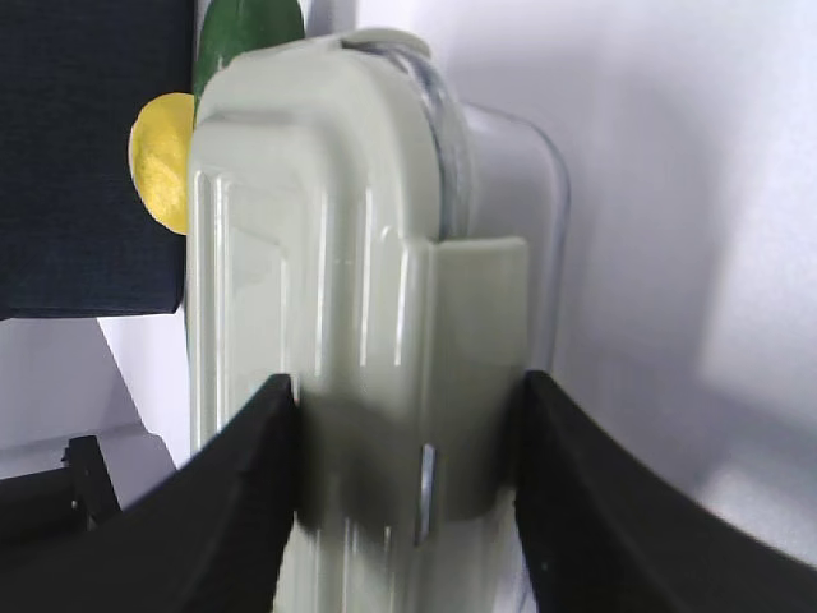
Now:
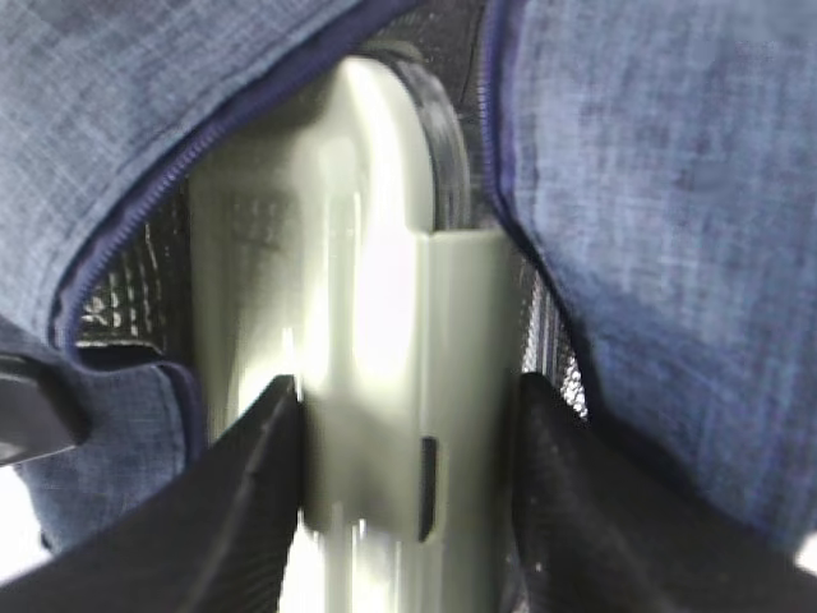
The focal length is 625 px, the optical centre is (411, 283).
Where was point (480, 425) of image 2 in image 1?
moved
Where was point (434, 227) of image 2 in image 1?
moved
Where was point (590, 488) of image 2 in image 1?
on the gripper
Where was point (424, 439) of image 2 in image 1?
moved
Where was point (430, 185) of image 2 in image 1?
moved
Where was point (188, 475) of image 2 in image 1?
on the gripper
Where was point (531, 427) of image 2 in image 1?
on the gripper
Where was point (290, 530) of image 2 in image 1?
on the gripper
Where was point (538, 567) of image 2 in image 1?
on the gripper
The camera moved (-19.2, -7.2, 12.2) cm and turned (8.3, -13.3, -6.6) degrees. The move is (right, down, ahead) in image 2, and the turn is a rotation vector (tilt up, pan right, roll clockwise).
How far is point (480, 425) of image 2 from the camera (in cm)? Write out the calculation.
Match in image 1: it moved, so can't triangulate
Depth ~ 9.7 cm
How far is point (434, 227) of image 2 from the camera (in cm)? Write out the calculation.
Match in image 1: it moved, so can't triangulate
Depth ~ 9.1 cm
